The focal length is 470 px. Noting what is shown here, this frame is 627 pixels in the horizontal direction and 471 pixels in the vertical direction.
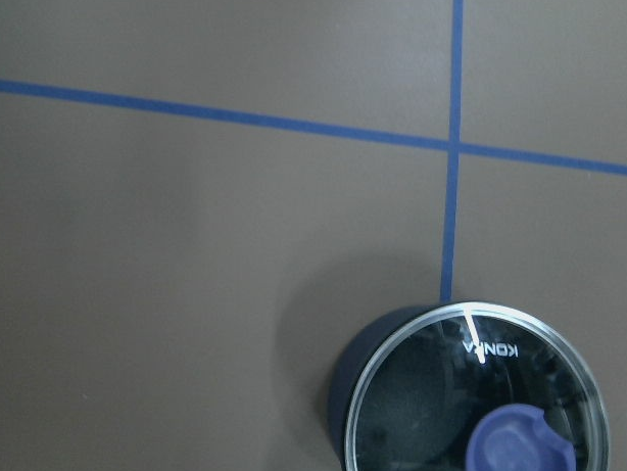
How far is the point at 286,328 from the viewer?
15.03 inches

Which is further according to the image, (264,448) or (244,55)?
(244,55)

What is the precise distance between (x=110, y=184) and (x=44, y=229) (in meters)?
0.059

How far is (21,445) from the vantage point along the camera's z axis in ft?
1.127

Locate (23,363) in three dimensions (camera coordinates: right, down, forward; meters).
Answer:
(-0.215, 0.095, 0.350)

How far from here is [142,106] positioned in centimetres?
38.3

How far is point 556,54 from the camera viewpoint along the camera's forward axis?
1.467 feet

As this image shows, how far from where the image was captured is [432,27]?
1.413 ft

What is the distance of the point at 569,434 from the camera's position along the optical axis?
1.082 ft

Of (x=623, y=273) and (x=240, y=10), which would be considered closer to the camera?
(x=240, y=10)

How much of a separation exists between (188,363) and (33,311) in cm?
12.1

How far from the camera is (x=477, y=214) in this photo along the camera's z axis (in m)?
0.418

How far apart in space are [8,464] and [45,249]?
0.517 ft

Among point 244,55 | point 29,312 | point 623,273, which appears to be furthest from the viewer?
point 623,273

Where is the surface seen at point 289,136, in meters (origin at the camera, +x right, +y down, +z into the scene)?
(-0.020, -0.083, 0.399)

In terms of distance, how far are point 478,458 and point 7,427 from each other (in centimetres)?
32.6

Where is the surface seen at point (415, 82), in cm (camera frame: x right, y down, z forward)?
(9.0, -13.6, 42.2)

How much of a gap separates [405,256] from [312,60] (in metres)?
0.186

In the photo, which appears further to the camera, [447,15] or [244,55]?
[447,15]

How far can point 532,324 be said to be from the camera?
1.067 feet

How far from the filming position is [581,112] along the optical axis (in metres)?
0.444

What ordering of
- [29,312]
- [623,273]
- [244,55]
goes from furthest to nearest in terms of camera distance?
[623,273] > [244,55] > [29,312]

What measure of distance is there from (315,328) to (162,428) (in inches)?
5.45
